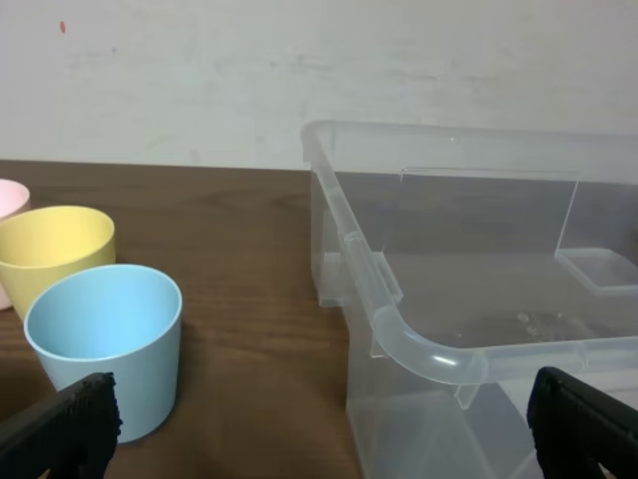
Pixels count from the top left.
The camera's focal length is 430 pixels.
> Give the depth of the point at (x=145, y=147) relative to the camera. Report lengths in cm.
57.1 centimetres
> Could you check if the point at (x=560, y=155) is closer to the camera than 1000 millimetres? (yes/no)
yes
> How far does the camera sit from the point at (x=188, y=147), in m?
0.578 metres
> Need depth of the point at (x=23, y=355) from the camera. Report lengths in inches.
11.9 inches
